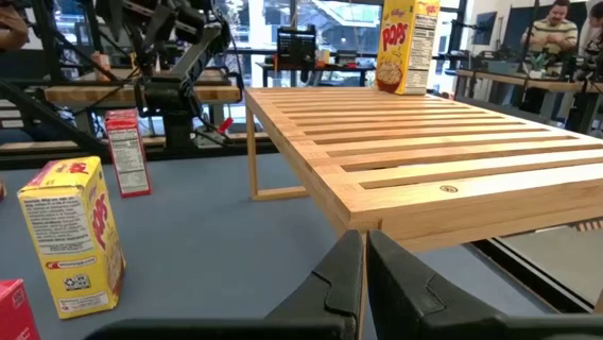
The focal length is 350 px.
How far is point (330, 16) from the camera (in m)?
3.47
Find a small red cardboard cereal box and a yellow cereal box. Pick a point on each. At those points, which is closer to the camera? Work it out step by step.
Small red cardboard cereal box: at (125, 145), depth ≈ 50.9 cm
Yellow cereal box: at (65, 196), depth ≈ 26.0 cm
Compare the depths: 26.0 < 50.9
Closer to the camera: yellow cereal box
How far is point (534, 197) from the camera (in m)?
0.17
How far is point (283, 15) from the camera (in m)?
3.35
